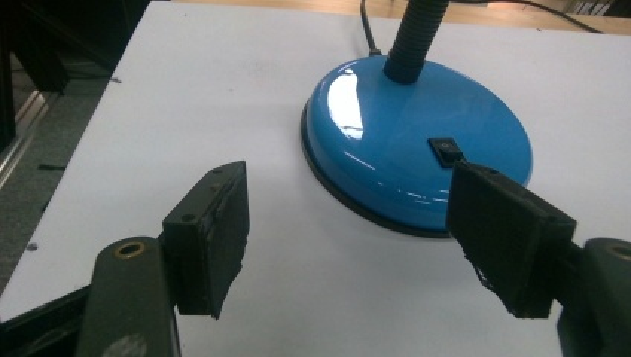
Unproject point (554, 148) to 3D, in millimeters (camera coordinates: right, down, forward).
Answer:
(172, -22, 231)

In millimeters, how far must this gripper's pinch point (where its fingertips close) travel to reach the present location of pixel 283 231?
60

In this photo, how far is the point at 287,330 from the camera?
13.1cm

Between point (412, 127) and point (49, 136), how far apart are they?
1316 mm

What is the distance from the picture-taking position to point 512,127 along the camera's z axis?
0.653ft

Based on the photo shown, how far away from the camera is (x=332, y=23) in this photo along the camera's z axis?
12.34 inches

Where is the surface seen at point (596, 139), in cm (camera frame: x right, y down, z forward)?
(21.3, -3.0, 24.4)

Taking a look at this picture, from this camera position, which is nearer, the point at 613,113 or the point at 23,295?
the point at 23,295

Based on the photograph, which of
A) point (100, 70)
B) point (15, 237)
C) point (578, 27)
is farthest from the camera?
point (100, 70)

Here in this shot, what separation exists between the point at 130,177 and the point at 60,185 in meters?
0.033

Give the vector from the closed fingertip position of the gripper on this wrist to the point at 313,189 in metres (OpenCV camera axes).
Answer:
(-0.011, 0.004, 0.068)

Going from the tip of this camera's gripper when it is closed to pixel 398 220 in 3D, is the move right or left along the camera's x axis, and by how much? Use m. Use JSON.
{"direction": "right", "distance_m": 0.032}

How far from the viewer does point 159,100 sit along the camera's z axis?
0.693 ft

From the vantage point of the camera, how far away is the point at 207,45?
0.261 meters

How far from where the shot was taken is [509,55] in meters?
0.314

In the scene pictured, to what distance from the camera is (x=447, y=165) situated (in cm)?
16.7

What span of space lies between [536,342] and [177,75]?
26.1 centimetres

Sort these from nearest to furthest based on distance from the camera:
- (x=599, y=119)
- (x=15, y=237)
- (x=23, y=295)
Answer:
(x=23, y=295), (x=599, y=119), (x=15, y=237)

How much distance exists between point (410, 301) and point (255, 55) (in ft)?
0.696

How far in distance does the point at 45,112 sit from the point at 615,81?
1519mm

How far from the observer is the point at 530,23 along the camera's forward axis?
0.408 m

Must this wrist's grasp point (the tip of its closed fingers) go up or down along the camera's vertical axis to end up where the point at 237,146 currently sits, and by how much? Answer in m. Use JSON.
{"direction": "up", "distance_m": 0.021}

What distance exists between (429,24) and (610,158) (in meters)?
0.171

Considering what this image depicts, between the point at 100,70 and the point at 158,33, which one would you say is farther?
the point at 100,70

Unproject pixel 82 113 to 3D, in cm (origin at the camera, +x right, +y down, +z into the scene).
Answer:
(-84.8, -23.7, 116.5)

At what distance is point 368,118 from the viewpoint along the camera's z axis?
0.186m

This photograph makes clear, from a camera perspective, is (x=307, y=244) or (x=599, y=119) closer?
(x=307, y=244)
